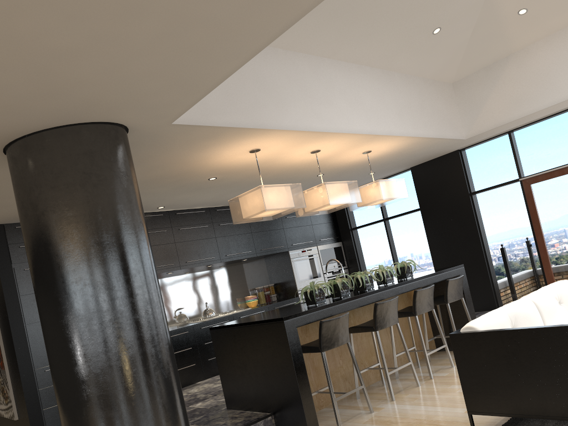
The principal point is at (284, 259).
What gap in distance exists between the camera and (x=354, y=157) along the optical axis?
6.44 meters

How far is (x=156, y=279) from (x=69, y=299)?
1.93ft

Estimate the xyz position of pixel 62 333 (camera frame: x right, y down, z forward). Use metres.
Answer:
(-1.50, 0.50, 3.33)

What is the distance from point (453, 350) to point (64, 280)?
8.94 ft

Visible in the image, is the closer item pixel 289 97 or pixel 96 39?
pixel 96 39

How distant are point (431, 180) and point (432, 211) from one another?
0.49m

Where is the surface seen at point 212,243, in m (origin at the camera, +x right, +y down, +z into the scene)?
(-1.10, -0.26, 7.53)

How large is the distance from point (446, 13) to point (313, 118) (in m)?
1.99

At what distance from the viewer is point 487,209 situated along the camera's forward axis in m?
7.41

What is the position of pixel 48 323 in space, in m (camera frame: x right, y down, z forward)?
(-1.63, 0.44, 3.39)

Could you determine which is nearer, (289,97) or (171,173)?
(289,97)

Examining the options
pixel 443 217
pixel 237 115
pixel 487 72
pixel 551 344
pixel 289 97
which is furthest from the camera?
pixel 443 217

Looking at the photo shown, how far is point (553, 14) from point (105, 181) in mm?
5333

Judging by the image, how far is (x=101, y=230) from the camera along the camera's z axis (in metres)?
3.35

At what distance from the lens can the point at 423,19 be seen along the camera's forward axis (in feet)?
17.1

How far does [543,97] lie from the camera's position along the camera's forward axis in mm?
6066

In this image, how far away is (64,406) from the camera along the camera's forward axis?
338cm

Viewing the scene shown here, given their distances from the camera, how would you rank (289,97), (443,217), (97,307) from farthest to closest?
(443,217), (289,97), (97,307)

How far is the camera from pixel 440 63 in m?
6.25

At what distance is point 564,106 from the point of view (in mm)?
6229

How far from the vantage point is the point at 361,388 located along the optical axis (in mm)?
4498

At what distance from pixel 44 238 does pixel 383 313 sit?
3.10m

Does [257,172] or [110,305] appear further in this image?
[257,172]
